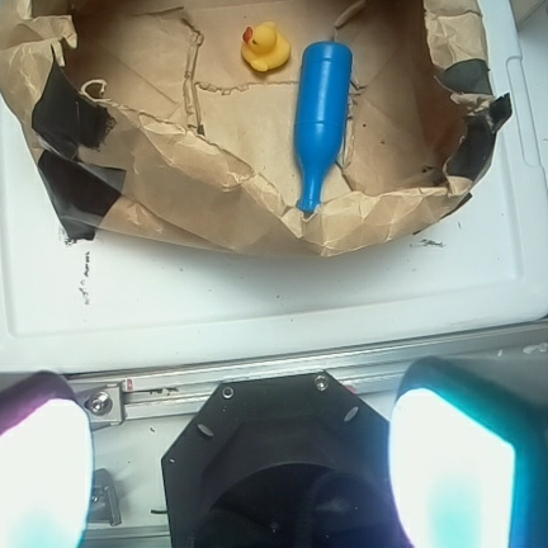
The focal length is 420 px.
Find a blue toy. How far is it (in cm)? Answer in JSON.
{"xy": [321, 117], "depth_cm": 27.1}
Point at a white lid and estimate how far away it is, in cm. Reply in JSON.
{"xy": [222, 306], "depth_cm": 28.9}
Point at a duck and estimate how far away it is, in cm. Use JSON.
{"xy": [265, 47], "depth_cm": 28.0}
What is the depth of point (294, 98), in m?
0.295
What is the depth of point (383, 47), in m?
0.292
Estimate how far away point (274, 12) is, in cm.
29.8
